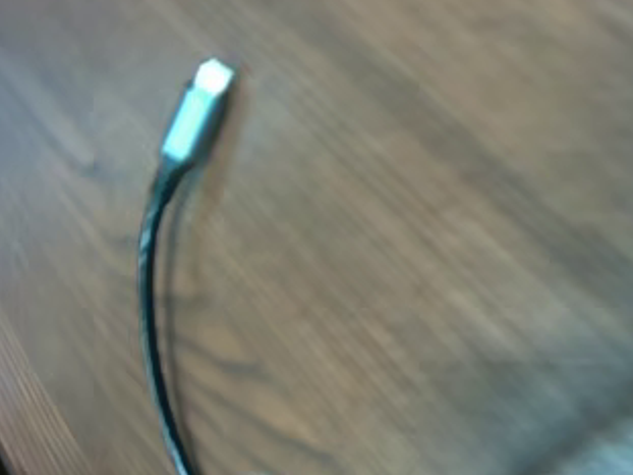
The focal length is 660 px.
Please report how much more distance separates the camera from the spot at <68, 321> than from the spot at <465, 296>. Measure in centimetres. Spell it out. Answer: Fourteen centimetres.
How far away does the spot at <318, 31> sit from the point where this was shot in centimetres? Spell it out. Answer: Sixteen centimetres.
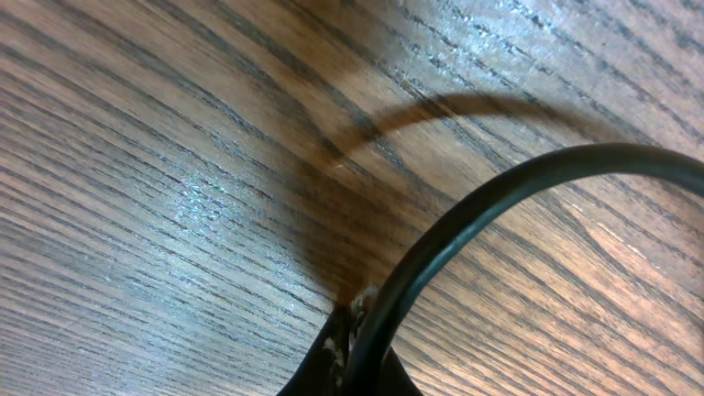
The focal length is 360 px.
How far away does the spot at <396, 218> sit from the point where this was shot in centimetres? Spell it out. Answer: Eight centimetres.
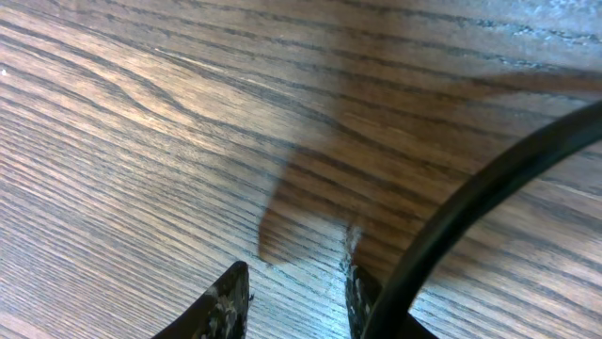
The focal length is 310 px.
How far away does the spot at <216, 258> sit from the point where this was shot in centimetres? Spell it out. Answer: Eleven centimetres.
